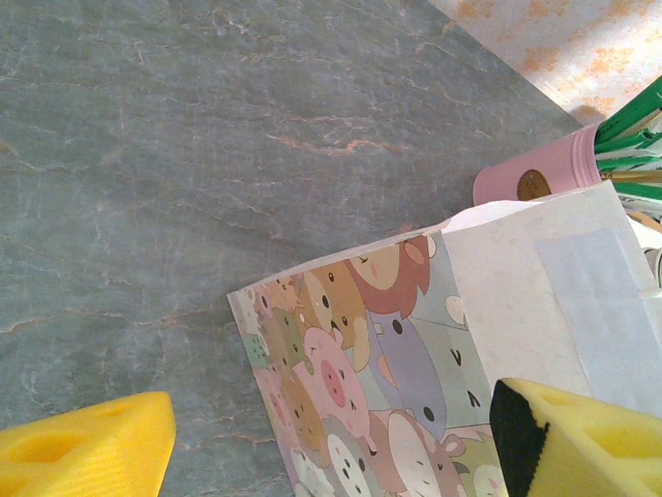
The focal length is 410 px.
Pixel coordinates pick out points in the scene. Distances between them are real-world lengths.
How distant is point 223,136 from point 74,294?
0.615ft

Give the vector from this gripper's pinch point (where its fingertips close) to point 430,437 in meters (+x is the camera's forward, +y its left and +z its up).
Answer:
(0.067, -0.041, -0.040)

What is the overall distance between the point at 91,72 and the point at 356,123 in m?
0.264

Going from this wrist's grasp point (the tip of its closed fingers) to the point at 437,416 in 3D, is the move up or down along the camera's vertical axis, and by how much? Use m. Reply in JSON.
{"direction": "down", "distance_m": 0.029}

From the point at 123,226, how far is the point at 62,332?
0.092 metres

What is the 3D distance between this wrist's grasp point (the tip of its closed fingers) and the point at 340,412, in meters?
0.146

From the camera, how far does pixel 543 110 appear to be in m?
0.656

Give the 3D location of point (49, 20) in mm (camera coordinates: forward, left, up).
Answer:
(331, 227, 188)

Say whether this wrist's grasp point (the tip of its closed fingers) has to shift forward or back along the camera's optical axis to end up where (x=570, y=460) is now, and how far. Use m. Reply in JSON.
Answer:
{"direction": "back", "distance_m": 0.030}

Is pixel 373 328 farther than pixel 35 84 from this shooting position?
No

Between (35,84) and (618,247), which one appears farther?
(35,84)

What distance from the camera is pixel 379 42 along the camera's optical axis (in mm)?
506

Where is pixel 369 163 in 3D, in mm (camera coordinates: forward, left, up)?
(464, -50, 99)

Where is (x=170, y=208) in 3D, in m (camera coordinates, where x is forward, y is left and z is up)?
(0.350, 0.134, 0.035)

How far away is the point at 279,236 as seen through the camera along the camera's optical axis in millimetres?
395

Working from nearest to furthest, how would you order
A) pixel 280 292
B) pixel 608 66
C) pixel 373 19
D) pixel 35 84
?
pixel 280 292
pixel 35 84
pixel 373 19
pixel 608 66

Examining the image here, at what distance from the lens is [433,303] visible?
137mm

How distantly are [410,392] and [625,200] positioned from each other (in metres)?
0.368

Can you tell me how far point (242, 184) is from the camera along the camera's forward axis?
1.267 ft

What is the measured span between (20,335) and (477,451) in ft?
1.007

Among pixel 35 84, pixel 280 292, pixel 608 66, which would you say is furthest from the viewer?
pixel 608 66

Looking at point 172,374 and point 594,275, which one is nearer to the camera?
point 594,275

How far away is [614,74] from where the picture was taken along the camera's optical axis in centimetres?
60.5

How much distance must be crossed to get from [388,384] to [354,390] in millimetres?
34

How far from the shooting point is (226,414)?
34.3 cm

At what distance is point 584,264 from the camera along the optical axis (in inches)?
8.03

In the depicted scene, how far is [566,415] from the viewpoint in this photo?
71mm
